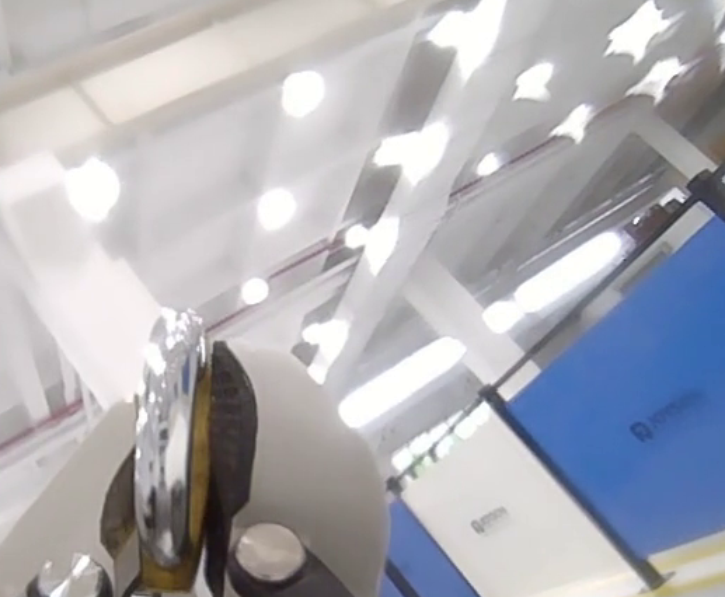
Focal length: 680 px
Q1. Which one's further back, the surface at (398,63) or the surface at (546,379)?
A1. The surface at (398,63)

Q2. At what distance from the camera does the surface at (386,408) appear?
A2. 24.4 feet

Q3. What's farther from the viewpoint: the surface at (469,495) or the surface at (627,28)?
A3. The surface at (627,28)

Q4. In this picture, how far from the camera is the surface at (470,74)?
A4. 19.3 feet

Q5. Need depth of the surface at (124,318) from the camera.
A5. 13.0 feet

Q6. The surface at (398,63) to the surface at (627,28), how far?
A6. 8.1 feet

